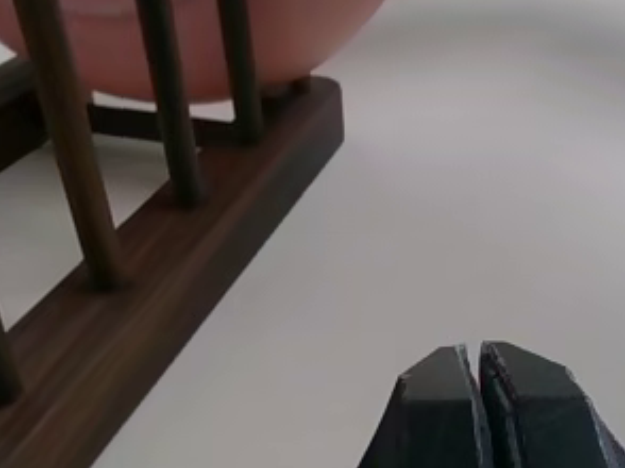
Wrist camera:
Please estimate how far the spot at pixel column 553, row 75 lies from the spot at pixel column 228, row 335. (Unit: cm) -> 19.4
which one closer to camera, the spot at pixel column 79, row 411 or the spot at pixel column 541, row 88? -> spot at pixel column 79, row 411
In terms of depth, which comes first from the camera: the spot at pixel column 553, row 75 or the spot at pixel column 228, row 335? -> spot at pixel column 228, row 335
